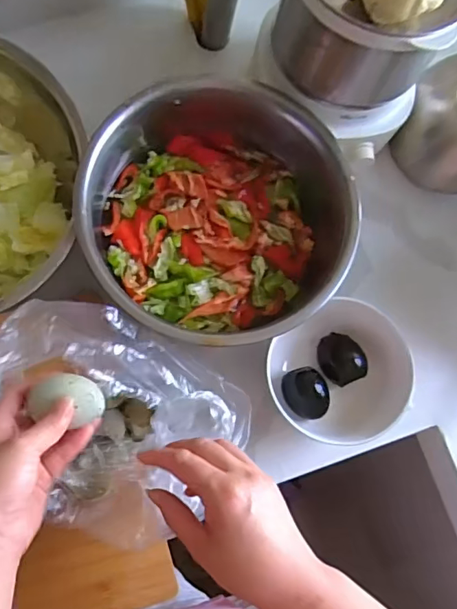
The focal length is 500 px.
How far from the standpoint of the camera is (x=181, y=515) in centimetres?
34.4

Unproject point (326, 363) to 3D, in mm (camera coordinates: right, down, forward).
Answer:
(98, 64, 528)

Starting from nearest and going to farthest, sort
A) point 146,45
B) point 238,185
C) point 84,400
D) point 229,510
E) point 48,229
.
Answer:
point 229,510 → point 84,400 → point 48,229 → point 238,185 → point 146,45

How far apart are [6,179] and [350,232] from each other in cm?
33.9

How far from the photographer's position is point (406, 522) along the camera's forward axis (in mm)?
1229

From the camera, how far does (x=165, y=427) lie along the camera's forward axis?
1.437 ft

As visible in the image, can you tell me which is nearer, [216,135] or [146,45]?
[216,135]

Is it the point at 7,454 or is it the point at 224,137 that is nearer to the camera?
the point at 7,454

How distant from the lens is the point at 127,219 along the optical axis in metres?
0.533

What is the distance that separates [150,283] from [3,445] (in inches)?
9.37

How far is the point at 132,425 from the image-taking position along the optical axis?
1.560 feet

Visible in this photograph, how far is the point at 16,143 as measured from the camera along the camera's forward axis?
55.3cm

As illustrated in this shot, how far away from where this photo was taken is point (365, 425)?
0.495 metres

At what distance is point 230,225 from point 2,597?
1.333 ft

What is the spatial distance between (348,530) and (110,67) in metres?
1.237

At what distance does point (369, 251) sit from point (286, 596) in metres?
0.394

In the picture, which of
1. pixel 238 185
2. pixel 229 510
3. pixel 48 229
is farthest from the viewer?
pixel 238 185

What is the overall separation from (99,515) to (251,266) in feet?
0.959

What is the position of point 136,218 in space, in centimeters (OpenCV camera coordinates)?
(-9.8, -8.5, 53.7)

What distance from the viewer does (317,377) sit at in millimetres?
510

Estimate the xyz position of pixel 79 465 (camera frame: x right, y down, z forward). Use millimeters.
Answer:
(-139, 151, 439)

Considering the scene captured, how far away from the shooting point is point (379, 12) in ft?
1.514
